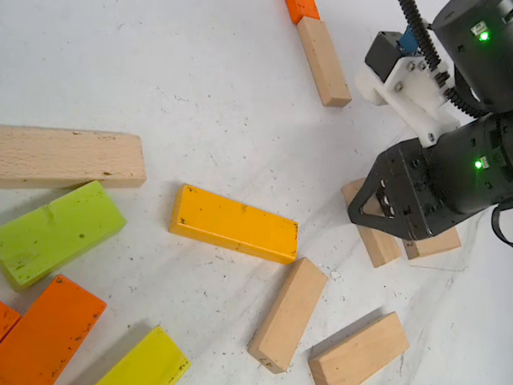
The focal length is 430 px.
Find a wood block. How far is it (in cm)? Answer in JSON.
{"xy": [9, 157], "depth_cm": 22.2}
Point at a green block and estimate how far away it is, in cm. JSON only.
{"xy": [55, 233], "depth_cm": 22.2}
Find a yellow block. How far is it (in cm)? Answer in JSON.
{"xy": [144, 375], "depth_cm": 22.4}
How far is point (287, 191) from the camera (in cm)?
34.9
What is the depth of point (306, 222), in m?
0.35
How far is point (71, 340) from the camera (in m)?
0.21
